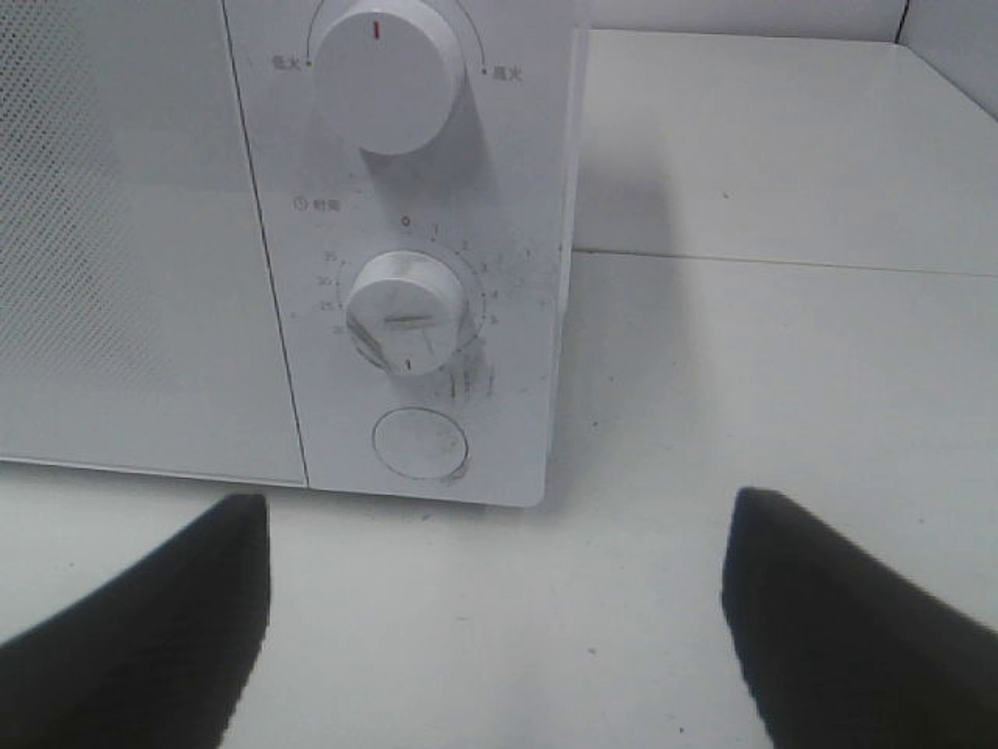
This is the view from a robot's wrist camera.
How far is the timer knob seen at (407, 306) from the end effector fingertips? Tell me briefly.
My estimate: 4.9 inches.
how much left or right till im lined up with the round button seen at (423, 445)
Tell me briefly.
Something like 1.0 inches to the left.
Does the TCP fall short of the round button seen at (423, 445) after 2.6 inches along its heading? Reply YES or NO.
YES
